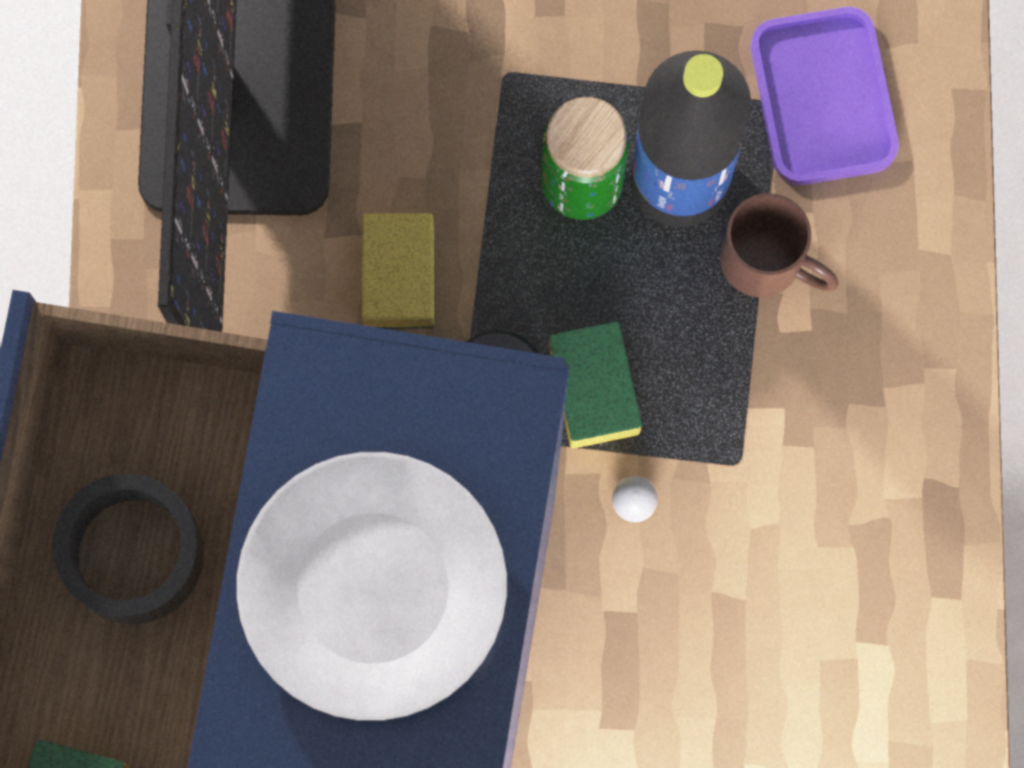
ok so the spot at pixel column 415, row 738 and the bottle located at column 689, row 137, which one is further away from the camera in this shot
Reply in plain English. Looking at the spot at pixel column 415, row 738 and the bottle located at column 689, row 137, the one further back is the bottle located at column 689, row 137.
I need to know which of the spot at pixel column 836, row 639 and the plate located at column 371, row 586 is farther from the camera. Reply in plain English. Measured from the camera, the farther of the spot at pixel column 836, row 639 and the plate located at column 371, row 586 is the spot at pixel column 836, row 639.
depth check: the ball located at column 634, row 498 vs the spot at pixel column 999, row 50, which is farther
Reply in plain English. Measured from the camera, the farther of the ball located at column 634, row 498 and the spot at pixel column 999, row 50 is the spot at pixel column 999, row 50.
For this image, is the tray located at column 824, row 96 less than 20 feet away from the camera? yes
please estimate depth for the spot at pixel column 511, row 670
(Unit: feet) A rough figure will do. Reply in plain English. As far as I can tell, the spot at pixel column 511, row 670 is 6 feet from the camera.
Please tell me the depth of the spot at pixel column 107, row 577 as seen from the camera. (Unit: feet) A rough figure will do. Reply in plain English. The photo places the spot at pixel column 107, row 577 at a depth of 6 feet.
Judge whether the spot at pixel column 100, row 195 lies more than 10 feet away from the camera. no
